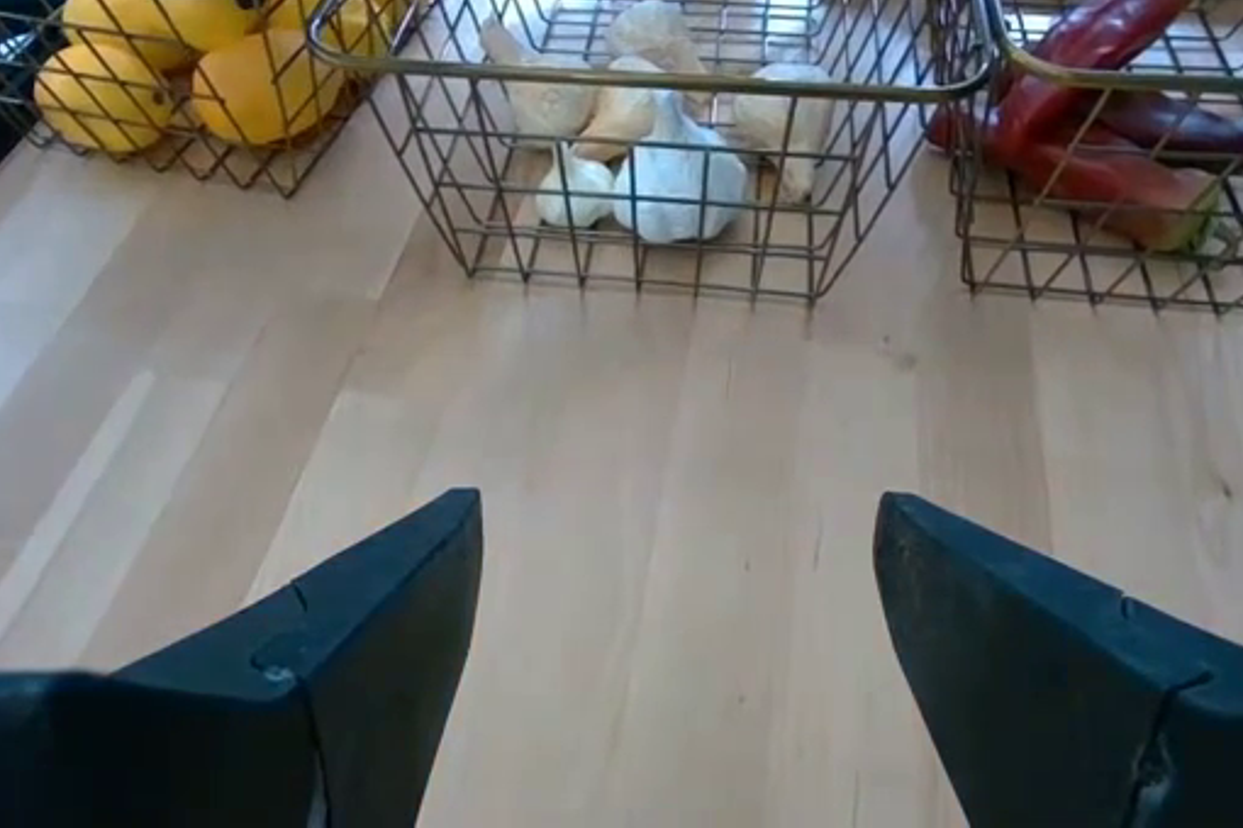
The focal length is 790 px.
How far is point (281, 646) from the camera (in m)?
0.065
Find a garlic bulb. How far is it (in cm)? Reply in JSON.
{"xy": [591, 181], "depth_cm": 35.5}
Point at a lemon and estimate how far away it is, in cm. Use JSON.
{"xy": [103, 101], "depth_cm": 38.4}
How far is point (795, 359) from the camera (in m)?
0.324
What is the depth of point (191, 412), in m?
0.320
